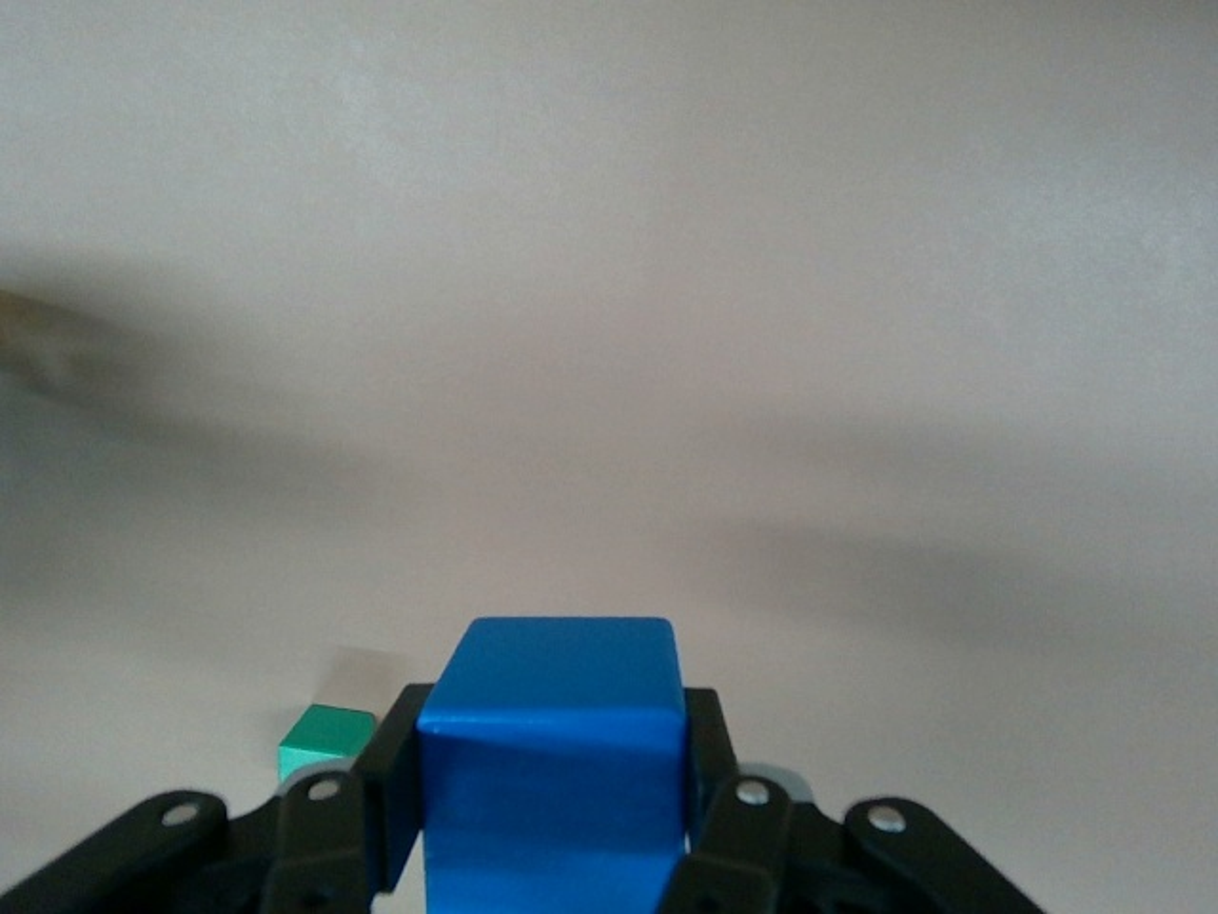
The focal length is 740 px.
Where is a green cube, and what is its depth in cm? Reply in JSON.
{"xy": [328, 734], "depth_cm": 51.9}
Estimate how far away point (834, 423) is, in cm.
46.1
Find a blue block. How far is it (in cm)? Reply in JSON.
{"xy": [552, 722], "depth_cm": 12.9}
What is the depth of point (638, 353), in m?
0.457
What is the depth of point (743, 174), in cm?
42.5
